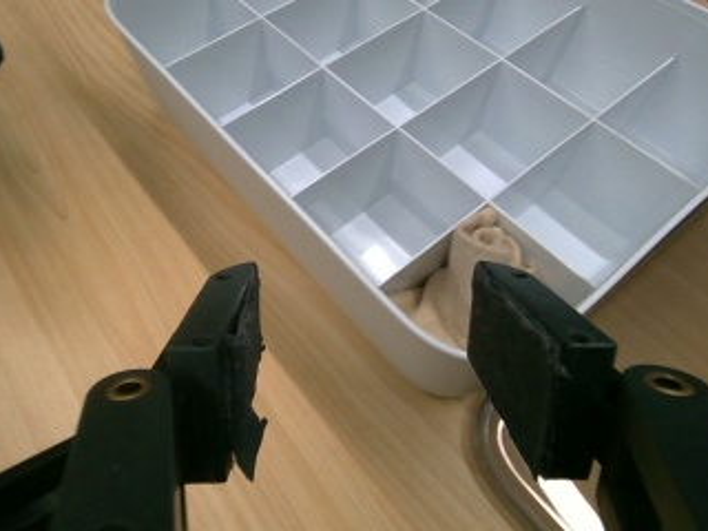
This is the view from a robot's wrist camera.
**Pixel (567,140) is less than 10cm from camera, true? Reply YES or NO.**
NO

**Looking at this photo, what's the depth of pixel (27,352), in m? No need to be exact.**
~0.25m

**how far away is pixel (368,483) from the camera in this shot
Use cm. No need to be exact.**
~22cm

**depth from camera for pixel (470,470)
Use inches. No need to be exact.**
~9in

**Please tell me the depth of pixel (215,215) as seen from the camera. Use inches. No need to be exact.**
~12in

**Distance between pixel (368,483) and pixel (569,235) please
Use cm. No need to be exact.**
~18cm

